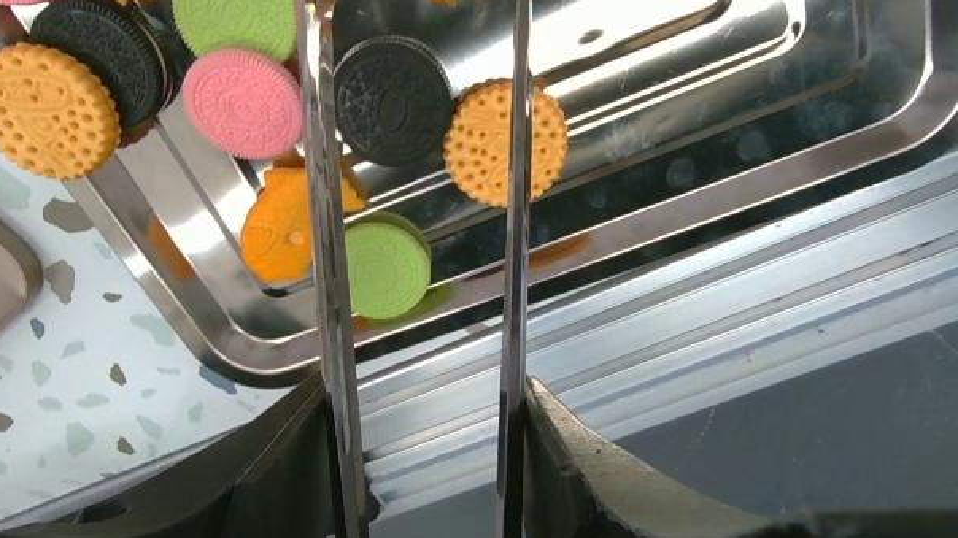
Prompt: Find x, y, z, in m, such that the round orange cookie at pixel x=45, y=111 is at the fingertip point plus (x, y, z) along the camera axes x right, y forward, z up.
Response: [-0.137, 0.067, 0.084]

